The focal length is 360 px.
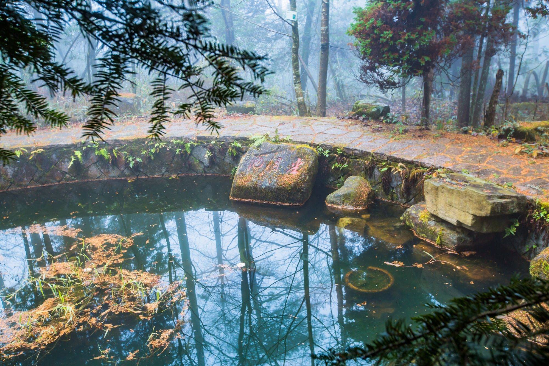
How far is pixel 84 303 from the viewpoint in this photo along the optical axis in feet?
12.3

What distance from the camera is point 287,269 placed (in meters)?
4.27

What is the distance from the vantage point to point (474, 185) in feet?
13.7

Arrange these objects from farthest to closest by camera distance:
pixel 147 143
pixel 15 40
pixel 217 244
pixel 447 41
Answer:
pixel 147 143 > pixel 447 41 > pixel 217 244 > pixel 15 40

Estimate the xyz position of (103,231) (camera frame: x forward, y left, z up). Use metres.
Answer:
(5.51, 2.65, -0.75)

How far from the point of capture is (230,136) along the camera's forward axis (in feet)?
24.7

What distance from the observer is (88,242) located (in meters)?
5.08

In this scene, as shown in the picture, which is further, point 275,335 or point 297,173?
point 297,173

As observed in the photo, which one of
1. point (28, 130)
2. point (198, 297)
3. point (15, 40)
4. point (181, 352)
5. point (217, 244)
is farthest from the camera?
point (217, 244)

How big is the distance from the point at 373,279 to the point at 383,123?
4.63m

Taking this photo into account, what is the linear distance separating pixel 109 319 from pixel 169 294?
2.01ft

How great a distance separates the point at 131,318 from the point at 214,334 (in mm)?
889

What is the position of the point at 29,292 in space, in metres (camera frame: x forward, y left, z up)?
(4.03, 2.78, -1.24)

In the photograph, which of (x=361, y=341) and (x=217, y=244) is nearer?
(x=361, y=341)

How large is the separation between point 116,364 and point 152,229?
2.80 meters

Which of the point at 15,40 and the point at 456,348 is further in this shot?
the point at 15,40

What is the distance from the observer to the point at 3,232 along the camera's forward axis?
5625 mm

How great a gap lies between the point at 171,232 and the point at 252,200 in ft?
4.86

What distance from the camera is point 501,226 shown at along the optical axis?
4098mm

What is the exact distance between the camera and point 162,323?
3.41 metres

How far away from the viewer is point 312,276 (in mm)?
4117

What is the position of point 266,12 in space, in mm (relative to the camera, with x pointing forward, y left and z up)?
(17781, 418, 8530)

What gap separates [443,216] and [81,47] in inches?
713
